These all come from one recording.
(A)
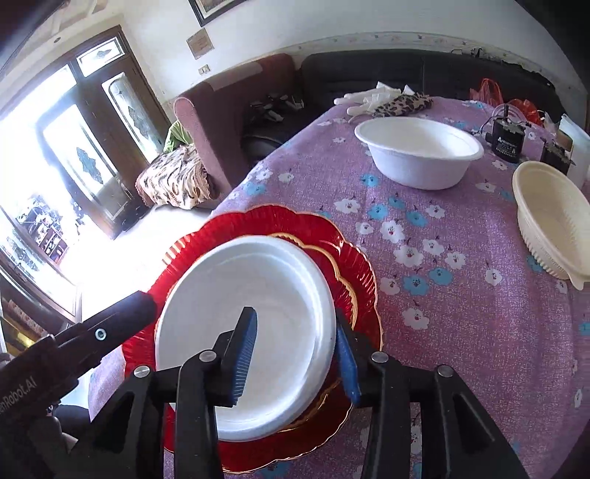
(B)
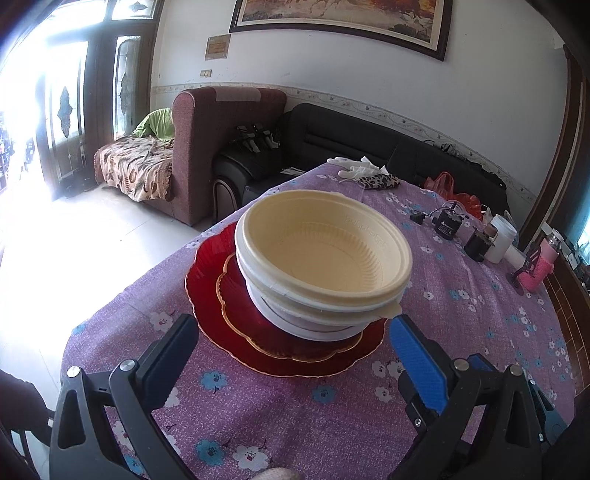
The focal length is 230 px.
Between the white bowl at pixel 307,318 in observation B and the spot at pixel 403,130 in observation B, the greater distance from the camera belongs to the spot at pixel 403,130 in observation B.
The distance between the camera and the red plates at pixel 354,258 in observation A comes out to 143 mm.
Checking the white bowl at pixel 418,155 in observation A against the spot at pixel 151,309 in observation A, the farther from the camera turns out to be the white bowl at pixel 418,155 in observation A.
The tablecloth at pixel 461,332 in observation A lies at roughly 124 mm from the camera.
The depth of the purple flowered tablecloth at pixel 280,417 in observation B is 148 mm.
